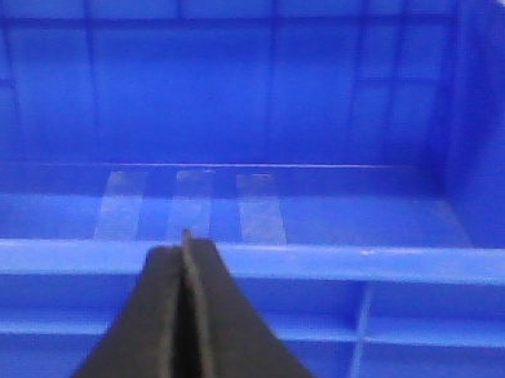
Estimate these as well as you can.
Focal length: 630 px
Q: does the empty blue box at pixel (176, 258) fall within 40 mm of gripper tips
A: Yes.
